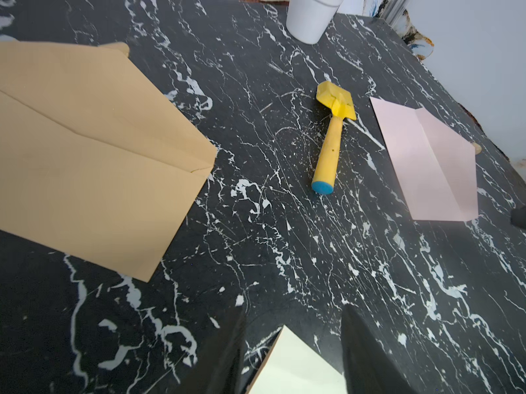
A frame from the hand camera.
### Within the frame, could more equal-width items be lined up side by side to the left of the cream envelope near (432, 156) than to its right?
yes

### Which gripper side, right or left, should face away from the cream envelope for a sideways push, as the camera sees it?
left

